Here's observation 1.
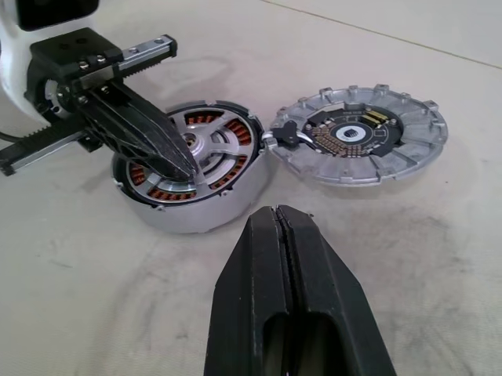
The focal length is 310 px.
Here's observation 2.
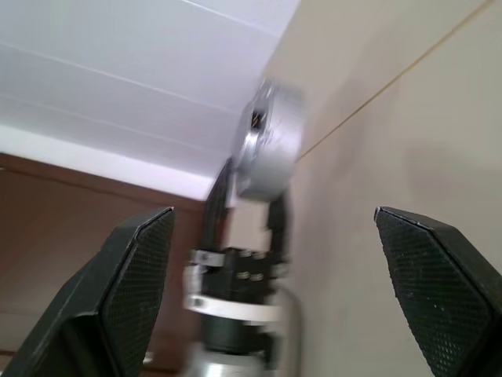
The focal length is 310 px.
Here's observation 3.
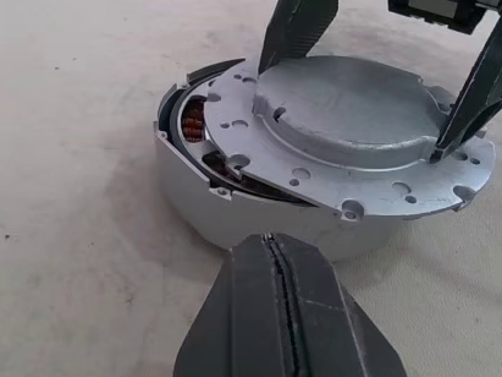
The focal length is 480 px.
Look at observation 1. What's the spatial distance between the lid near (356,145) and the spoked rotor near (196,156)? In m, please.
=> ~0.08 m
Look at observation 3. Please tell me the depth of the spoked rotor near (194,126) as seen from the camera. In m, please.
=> Its depth is about 0.17 m.
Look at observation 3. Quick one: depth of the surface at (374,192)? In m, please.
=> Roughly 0.14 m.
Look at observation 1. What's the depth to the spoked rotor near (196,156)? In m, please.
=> Its depth is about 0.17 m.
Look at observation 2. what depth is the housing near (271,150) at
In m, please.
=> About 0.17 m from the camera.
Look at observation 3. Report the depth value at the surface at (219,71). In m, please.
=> It's roughly 0.19 m from the lens.
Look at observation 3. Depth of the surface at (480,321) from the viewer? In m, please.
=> About 0.15 m.
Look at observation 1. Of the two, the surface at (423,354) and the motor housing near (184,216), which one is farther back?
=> I think the motor housing near (184,216).
